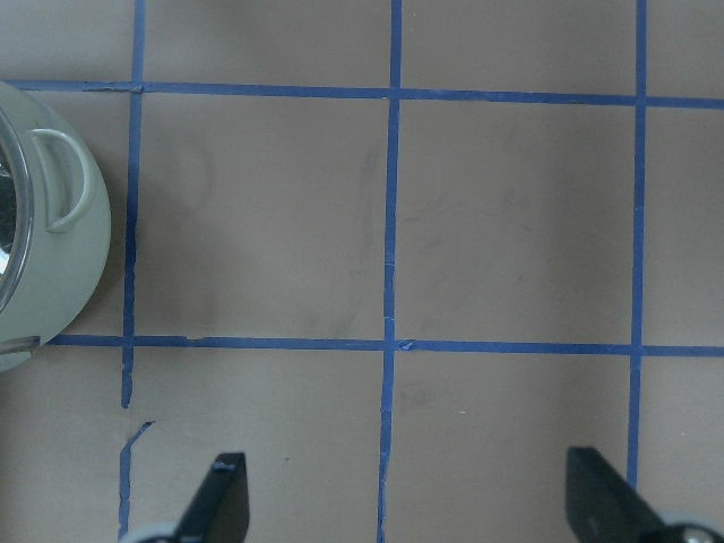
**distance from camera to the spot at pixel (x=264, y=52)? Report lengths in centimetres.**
It's about 49.3 centimetres away.

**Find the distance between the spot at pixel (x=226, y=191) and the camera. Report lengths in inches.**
Estimated at 19.4 inches.

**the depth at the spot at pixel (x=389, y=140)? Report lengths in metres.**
About 0.496 metres from the camera.

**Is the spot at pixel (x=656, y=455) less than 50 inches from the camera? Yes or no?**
Yes

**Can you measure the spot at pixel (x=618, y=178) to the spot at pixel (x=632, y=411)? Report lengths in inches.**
Looks like 8.8 inches.

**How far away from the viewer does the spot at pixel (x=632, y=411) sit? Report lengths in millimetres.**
Somewhere near 505 millimetres.

